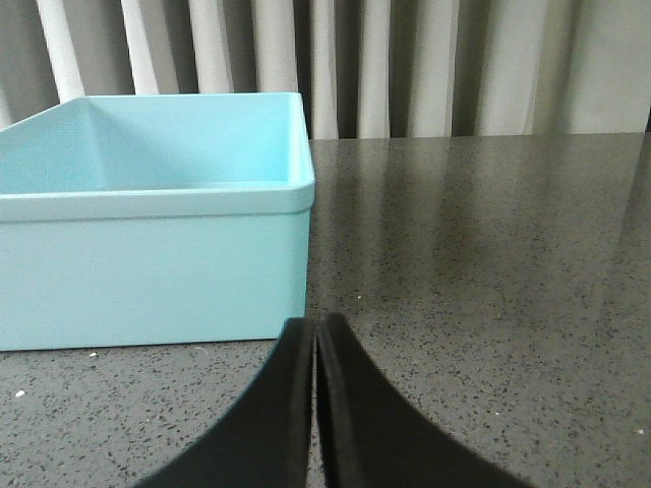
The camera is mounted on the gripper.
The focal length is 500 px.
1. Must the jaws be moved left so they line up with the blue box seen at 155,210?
Yes.
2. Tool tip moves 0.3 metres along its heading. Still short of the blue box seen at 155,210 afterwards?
No.
